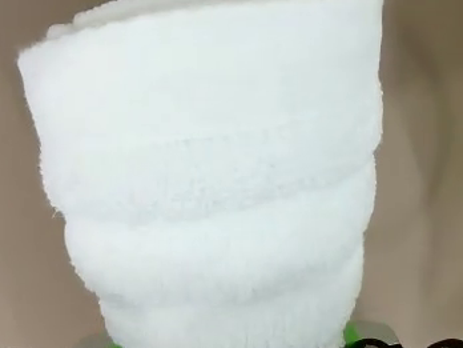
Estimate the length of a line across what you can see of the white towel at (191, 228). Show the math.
True size ≈ 6.4 cm
Opposite edges: (68, 255), (374, 189)
Size in pixels = √((374 − 68)² + (255 − 189)²) = 313 px
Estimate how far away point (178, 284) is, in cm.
8.5
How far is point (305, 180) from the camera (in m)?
0.08
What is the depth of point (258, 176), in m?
0.08
